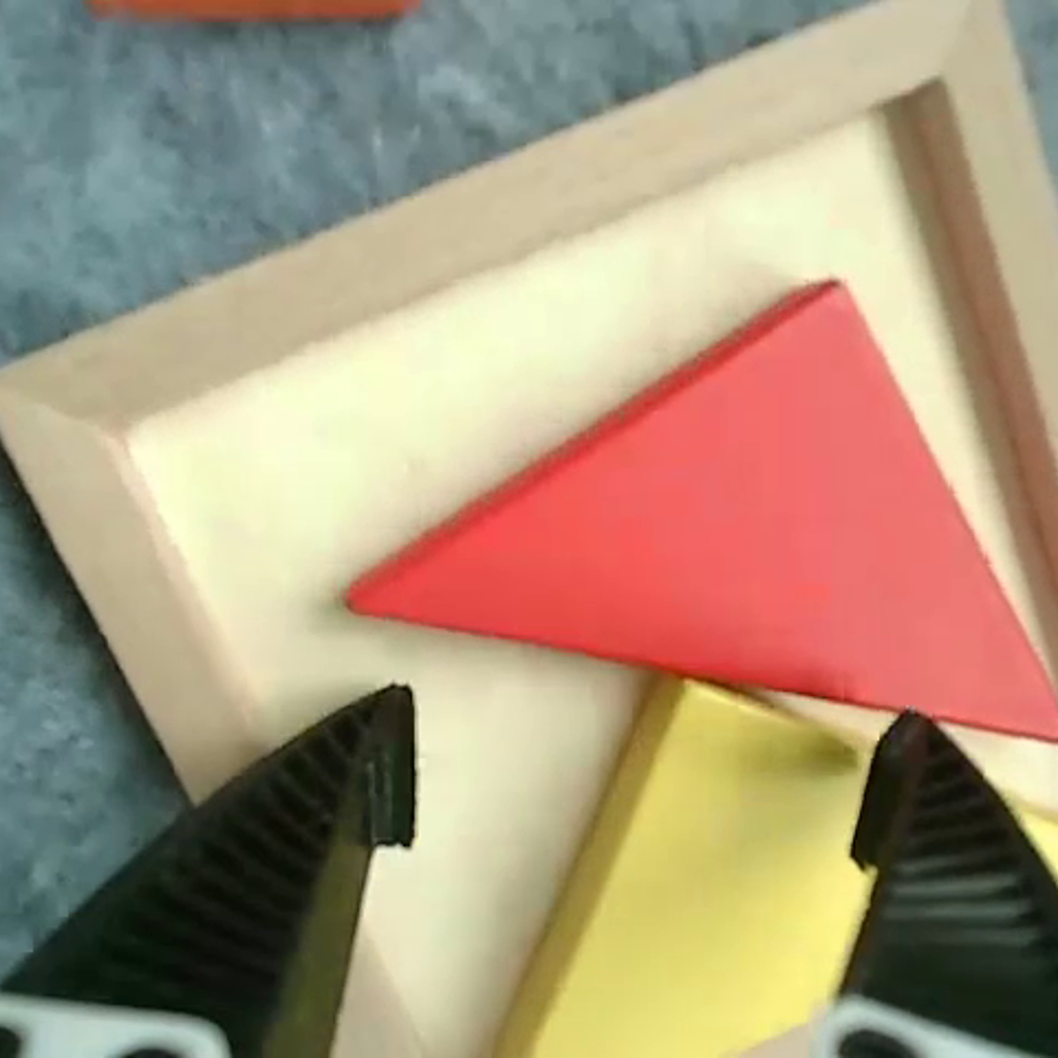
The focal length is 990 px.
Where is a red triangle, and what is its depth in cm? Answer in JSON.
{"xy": [743, 508], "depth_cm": 11.6}
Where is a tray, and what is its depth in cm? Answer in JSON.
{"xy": [84, 422], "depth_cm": 10.7}
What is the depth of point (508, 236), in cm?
11.4
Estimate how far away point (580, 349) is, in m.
0.119
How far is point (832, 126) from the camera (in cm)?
12.0
